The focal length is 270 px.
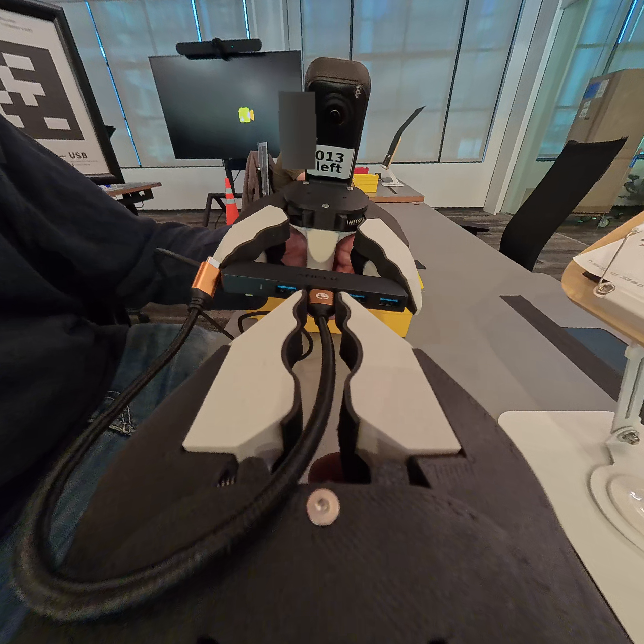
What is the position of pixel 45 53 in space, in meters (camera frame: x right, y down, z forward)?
(-0.553, -0.536, 0.540)

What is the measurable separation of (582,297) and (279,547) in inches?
13.10

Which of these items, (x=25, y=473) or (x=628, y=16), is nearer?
(x=25, y=473)

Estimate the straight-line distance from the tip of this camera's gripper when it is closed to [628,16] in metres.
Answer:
6.671

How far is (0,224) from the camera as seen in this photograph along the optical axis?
281 millimetres

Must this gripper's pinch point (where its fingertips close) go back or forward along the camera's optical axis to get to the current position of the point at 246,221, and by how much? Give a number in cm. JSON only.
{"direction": "forward", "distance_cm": 4.6}

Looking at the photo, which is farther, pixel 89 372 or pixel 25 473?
pixel 89 372

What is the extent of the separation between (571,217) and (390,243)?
5412mm

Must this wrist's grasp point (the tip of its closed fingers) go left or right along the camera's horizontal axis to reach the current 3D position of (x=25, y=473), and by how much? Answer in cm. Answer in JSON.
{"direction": "left", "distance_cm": 29.2}

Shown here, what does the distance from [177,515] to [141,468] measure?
17 mm

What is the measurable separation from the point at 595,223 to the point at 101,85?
7712 millimetres

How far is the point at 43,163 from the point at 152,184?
122.66 inches

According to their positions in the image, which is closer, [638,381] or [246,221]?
[246,221]

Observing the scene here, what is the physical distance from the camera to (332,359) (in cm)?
10.4

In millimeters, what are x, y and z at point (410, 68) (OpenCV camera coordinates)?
(1311, -3760, 4009)

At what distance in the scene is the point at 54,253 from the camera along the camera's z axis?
12.58 inches

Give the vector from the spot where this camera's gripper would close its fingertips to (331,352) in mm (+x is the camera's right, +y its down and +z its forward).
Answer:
(3, 27, -44)

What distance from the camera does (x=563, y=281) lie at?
0.918ft

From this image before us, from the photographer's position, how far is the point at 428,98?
417.7 centimetres

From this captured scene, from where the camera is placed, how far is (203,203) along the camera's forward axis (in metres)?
4.810

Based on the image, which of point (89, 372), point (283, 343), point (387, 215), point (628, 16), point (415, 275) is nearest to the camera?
point (283, 343)

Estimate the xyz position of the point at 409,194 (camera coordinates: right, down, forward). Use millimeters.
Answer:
(594, -864, 1830)

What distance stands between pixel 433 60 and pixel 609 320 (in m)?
5.514

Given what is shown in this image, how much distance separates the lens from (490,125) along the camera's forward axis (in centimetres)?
430.2

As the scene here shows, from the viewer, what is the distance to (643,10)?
3548 millimetres

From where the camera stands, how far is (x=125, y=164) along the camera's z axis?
15.420 ft

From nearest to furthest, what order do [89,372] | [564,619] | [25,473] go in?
[564,619]
[25,473]
[89,372]
